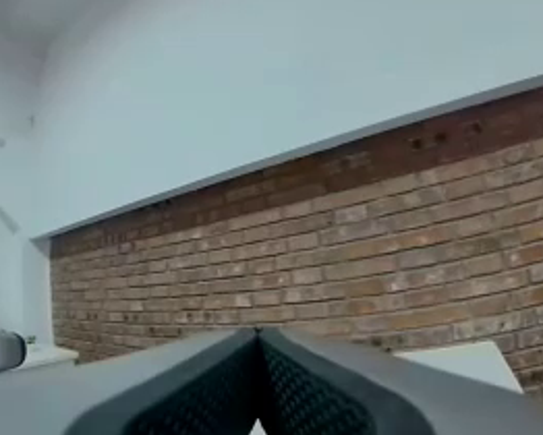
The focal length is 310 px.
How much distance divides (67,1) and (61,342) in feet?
8.16

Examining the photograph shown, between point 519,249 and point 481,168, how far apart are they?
0.836 ft

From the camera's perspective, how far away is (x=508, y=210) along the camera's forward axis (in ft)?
2.54

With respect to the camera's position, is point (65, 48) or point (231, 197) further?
point (65, 48)

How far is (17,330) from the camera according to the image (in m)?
1.69

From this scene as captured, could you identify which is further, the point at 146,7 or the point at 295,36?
the point at 146,7

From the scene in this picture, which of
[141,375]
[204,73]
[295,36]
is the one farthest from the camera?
[204,73]

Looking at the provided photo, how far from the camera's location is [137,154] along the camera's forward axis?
1.32 m

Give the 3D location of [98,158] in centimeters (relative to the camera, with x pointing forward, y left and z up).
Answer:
(148.5, 90.5, 29.4)

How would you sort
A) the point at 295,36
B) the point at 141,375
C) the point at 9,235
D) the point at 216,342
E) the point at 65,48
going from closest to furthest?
the point at 141,375 → the point at 216,342 → the point at 295,36 → the point at 9,235 → the point at 65,48

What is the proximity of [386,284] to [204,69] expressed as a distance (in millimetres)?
1062

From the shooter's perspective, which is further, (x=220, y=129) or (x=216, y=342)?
(x=220, y=129)

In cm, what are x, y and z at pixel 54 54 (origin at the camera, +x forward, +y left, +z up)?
(205.8, 180.4, 130.9)

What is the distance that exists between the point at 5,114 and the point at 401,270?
108.97 inches

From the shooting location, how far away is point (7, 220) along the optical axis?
1.79 metres

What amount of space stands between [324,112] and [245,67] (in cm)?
39.0

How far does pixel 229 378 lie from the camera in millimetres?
94

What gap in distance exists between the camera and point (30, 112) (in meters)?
2.03

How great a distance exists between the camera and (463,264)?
82.5 cm

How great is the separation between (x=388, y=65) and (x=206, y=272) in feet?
3.29

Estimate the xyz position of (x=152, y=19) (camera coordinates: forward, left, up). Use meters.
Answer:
(1.422, 0.647, 1.057)

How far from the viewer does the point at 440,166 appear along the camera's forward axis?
87.5 cm

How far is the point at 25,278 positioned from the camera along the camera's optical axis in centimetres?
179.5
